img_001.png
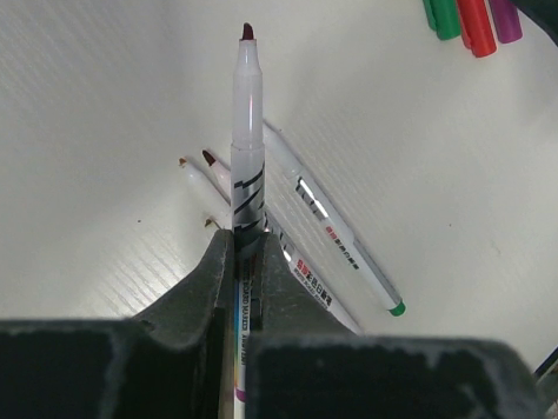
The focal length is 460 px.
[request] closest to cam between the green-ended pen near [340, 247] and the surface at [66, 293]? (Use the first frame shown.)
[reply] surface at [66, 293]
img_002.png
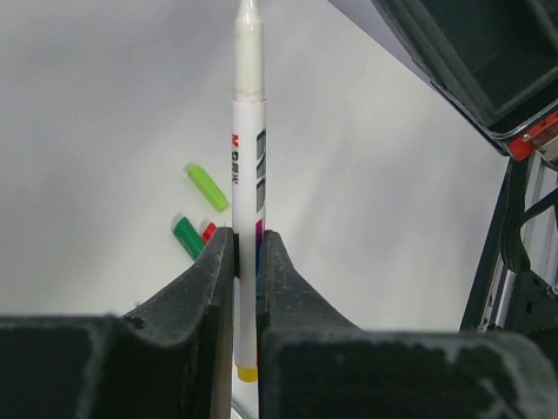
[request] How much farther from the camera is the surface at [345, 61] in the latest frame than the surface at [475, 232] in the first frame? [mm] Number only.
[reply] 245
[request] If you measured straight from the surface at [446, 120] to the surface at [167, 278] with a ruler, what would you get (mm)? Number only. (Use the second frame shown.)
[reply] 385
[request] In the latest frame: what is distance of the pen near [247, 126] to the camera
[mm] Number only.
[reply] 126
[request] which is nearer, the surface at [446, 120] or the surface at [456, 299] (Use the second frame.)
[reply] surface at [456, 299]
